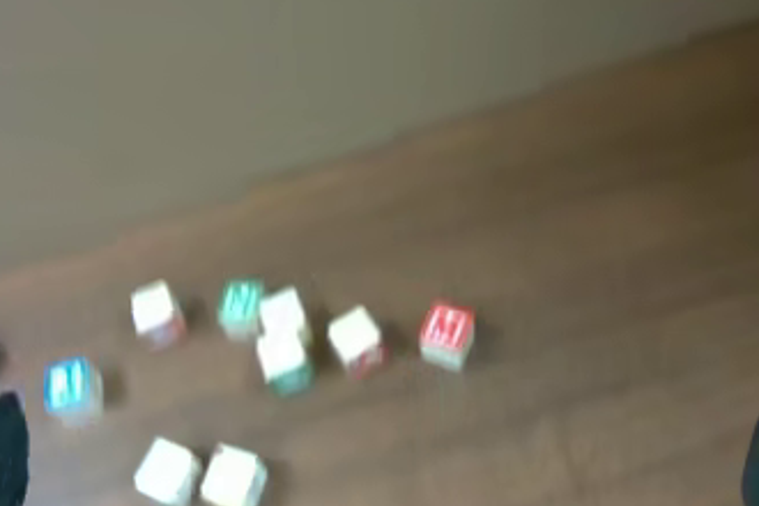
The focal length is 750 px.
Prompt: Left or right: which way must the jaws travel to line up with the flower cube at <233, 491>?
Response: left

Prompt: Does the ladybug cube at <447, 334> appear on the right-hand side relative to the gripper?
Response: yes

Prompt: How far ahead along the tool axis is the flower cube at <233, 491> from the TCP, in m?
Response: 0.275 m

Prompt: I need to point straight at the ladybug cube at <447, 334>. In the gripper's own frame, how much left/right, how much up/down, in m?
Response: right 0.040 m / down 0.248 m

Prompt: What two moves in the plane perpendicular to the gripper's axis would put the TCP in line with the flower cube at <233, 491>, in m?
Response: left 0.100 m / down 0.312 m

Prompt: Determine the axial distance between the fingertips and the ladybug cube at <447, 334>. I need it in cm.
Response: 35.3 cm

